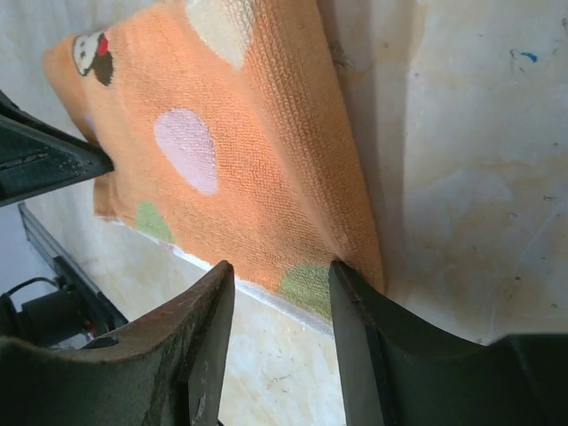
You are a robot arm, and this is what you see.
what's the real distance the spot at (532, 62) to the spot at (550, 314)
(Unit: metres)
0.067
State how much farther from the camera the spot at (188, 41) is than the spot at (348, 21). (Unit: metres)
0.041
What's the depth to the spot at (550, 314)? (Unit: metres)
0.102
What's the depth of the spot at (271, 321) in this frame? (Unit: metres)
0.205
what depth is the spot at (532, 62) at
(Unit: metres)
0.090
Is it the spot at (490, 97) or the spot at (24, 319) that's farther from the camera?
spot at (24, 319)
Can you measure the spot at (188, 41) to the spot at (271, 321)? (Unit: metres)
0.141
